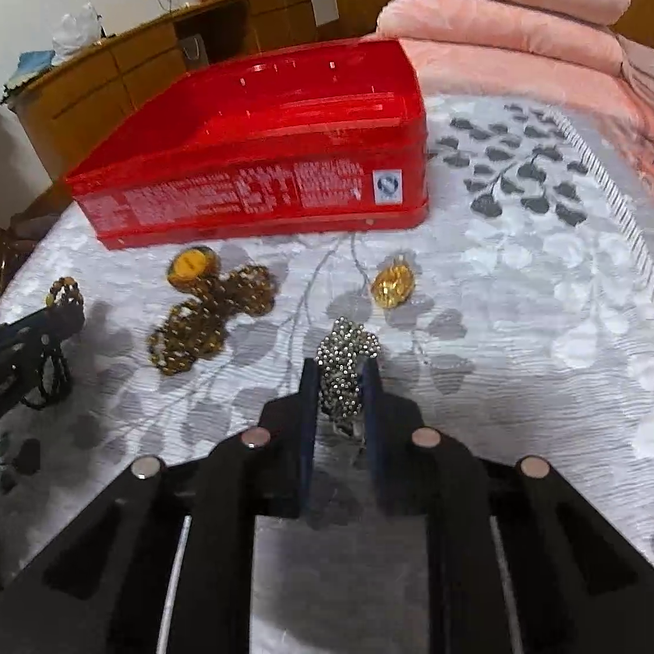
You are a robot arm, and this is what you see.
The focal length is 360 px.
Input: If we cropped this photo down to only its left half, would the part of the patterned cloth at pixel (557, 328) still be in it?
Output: no
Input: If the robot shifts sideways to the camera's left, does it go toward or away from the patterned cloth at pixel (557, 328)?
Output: away from
